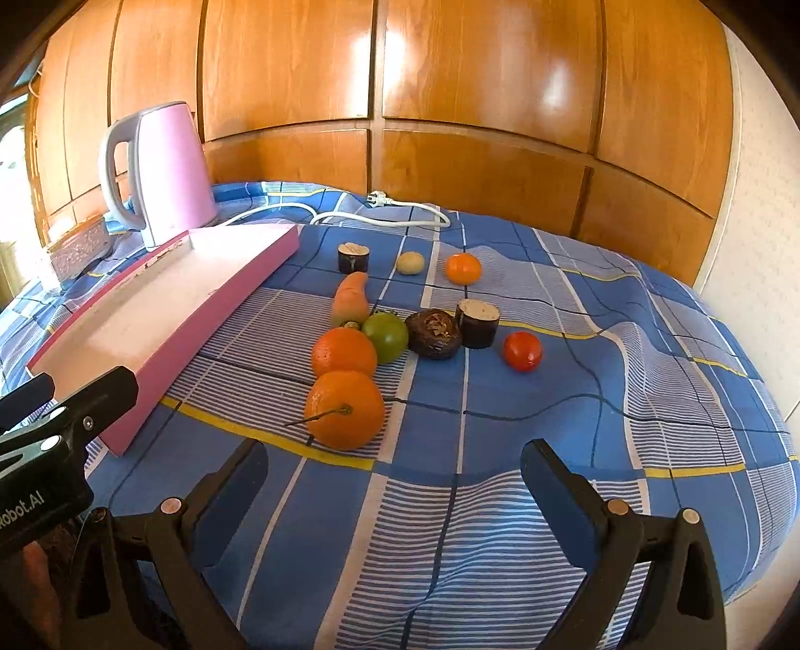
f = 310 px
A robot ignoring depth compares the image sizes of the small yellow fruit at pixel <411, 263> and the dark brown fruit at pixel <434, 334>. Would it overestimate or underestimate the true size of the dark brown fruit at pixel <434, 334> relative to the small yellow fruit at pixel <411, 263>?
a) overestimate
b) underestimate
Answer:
a
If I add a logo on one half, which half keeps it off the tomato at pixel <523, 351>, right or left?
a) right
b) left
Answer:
b
